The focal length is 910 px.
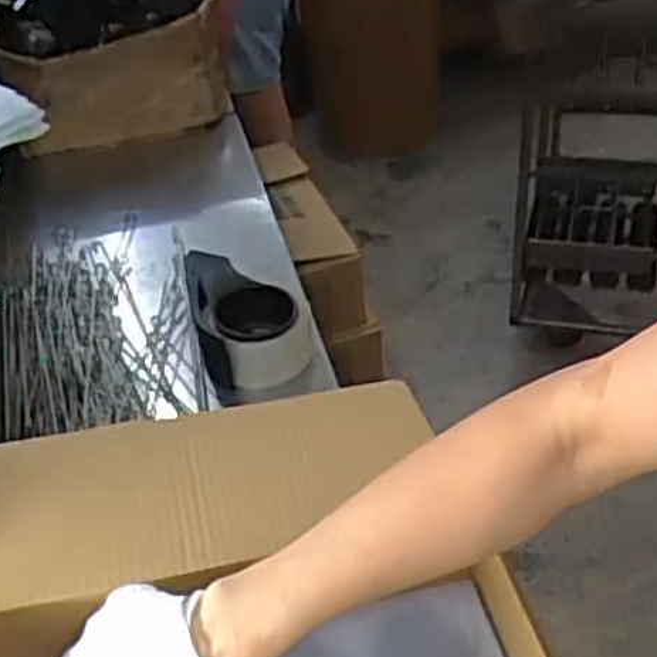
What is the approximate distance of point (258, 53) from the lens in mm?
1897

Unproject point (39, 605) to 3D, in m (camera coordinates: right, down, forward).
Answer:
(-0.166, 0.159, 0.511)

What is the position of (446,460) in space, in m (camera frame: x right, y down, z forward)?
(0.057, 0.064, 0.433)

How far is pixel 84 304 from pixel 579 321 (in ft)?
4.122

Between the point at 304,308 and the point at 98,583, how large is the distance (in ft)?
1.316

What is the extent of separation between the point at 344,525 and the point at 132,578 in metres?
0.153

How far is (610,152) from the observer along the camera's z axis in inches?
99.34

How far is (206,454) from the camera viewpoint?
0.594 m

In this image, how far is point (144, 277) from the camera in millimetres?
1015

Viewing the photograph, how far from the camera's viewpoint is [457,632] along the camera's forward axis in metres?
0.549

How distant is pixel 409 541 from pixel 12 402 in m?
0.518

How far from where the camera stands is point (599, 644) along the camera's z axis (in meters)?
1.440

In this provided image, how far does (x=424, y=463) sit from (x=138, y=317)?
57.5 cm

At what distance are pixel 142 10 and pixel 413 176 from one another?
4.562ft

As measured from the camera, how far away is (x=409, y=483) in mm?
437

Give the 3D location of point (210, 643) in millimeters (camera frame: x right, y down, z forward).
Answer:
(-60, 159, 442)

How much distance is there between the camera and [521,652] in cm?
52.7

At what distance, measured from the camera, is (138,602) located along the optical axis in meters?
0.488
